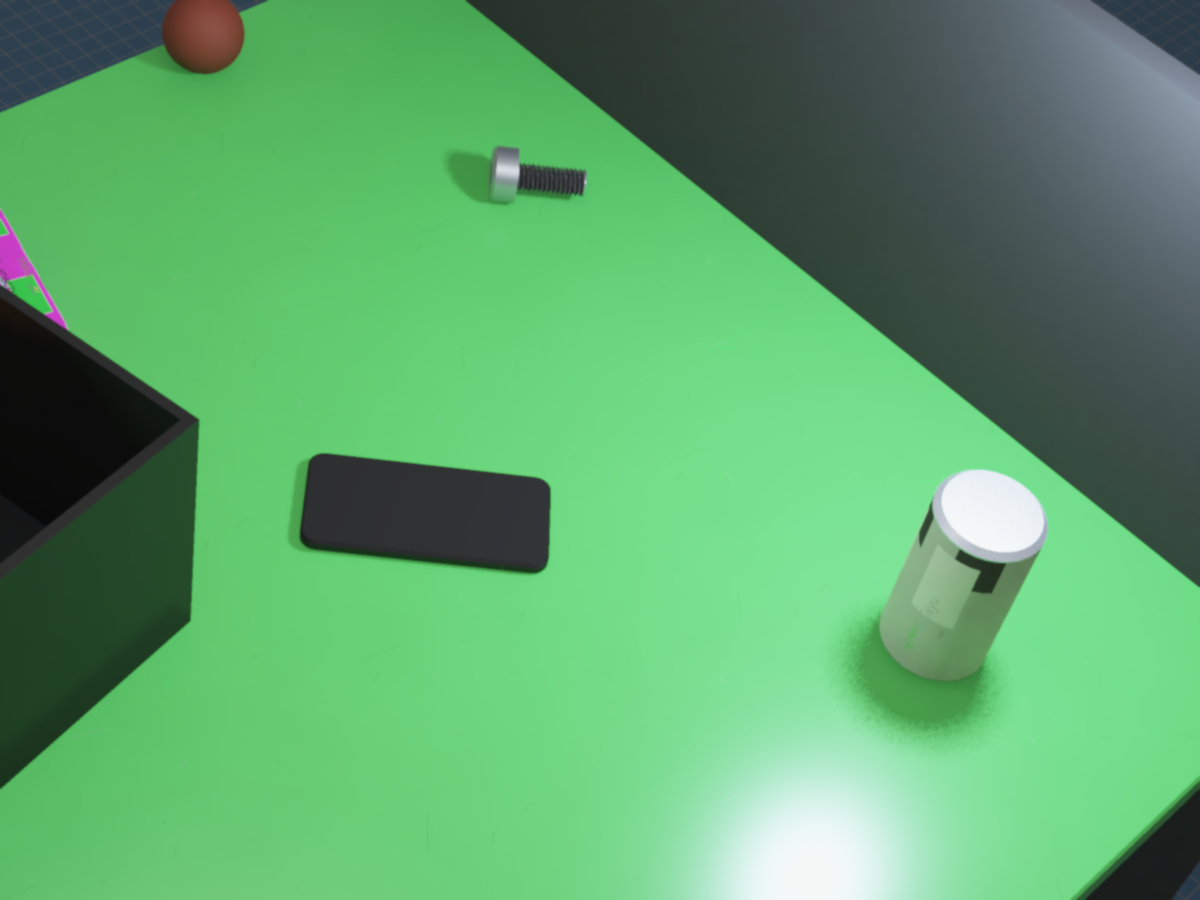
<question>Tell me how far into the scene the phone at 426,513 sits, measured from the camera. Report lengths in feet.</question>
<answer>Approx. 4.2 ft.</answer>
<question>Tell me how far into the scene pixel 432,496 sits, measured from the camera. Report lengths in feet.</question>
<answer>Approx. 4.2 ft.</answer>
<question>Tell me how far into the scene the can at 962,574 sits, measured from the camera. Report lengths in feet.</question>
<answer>Approx. 3.9 ft.</answer>
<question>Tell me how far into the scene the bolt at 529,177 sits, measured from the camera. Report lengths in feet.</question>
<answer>Approx. 4.8 ft.</answer>
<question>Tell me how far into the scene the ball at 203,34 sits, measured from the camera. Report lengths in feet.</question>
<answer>Approx. 4.8 ft.</answer>
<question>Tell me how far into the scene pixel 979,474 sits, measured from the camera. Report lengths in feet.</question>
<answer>Approx. 4.0 ft.</answer>
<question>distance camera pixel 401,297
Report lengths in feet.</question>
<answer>Approx. 4.6 ft.</answer>
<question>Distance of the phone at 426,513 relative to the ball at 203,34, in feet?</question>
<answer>Approx. 1.3 ft.</answer>
